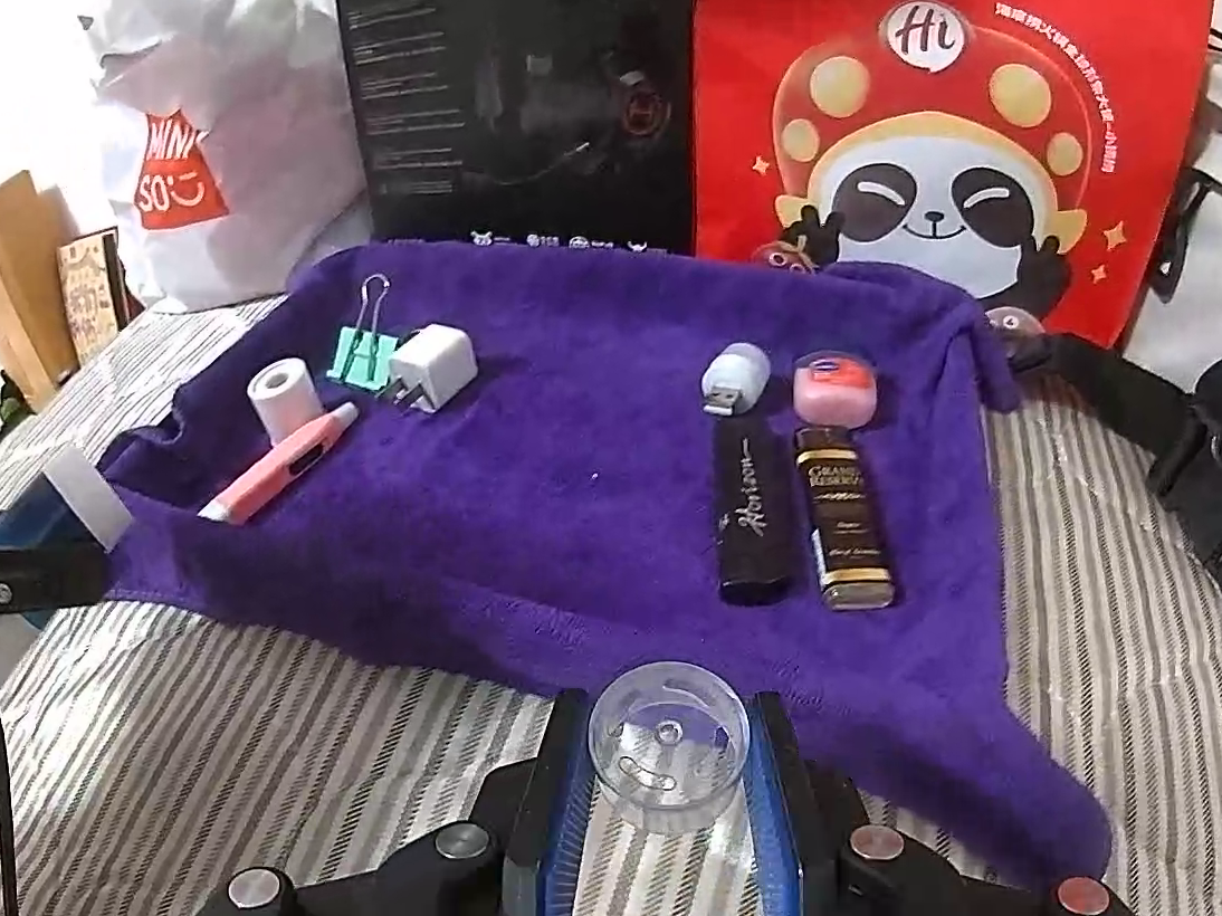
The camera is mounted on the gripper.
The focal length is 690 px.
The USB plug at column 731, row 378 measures 3 cm across.
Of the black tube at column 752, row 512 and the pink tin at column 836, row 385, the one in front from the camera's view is the black tube.
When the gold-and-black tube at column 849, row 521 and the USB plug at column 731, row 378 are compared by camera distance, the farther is the USB plug.
